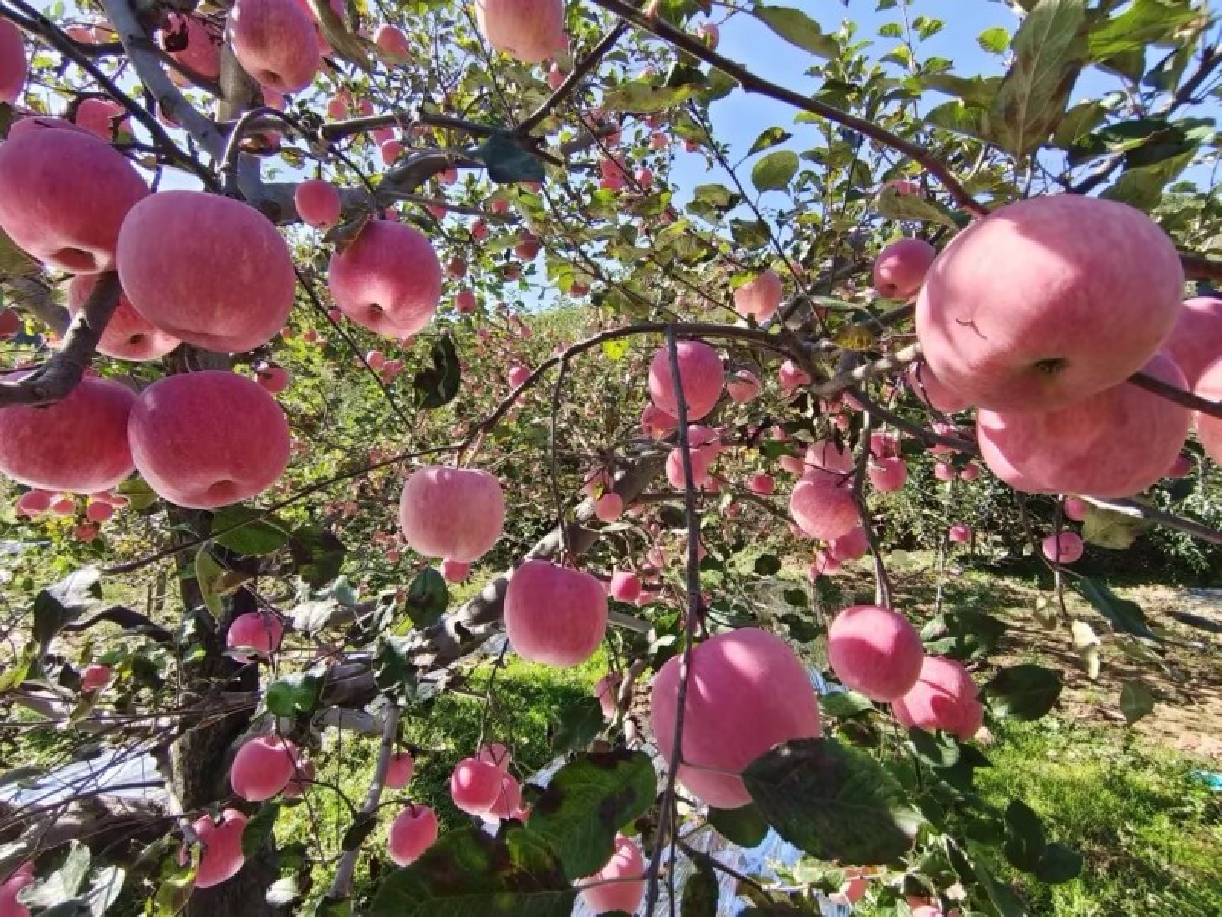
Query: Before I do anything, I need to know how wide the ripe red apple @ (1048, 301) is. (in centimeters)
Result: Close to 9.3 cm.
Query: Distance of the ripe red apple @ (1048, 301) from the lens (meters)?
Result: Around 0.261 m.
